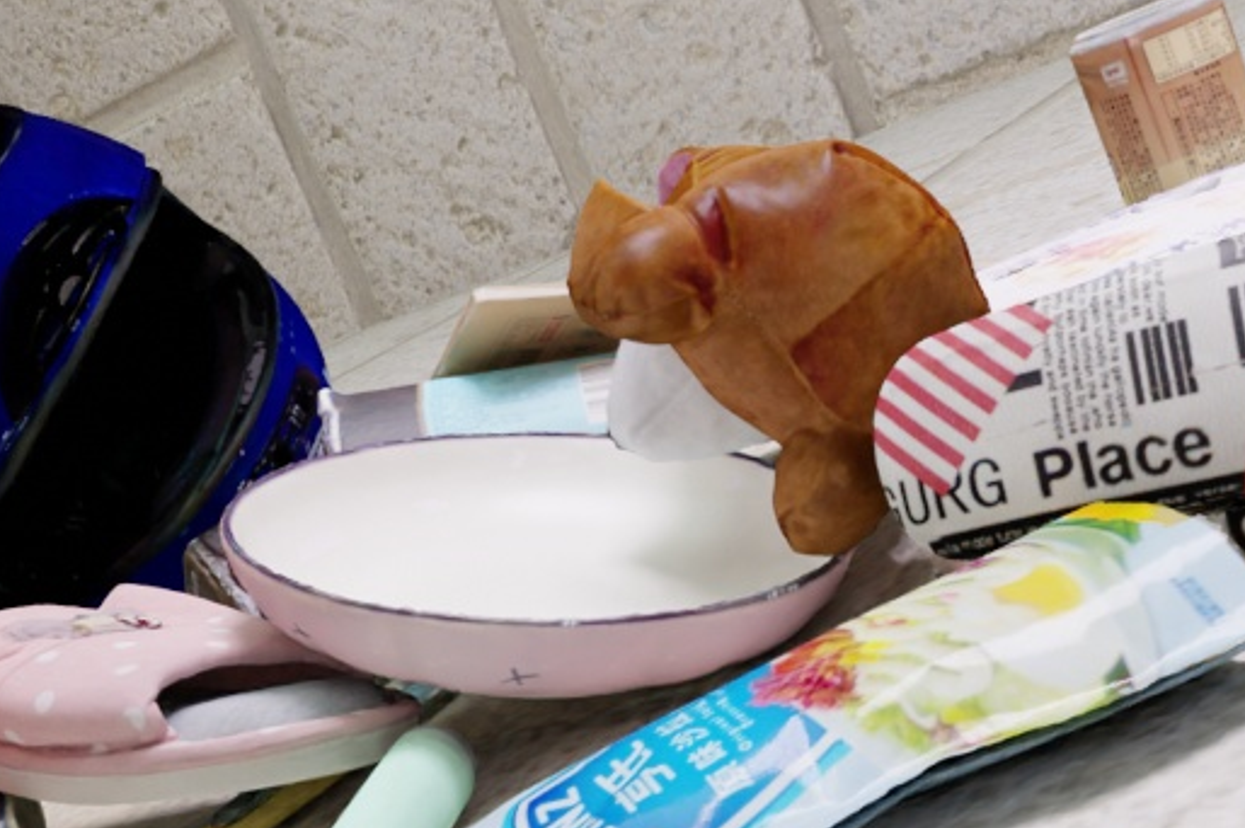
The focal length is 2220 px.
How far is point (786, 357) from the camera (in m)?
0.617
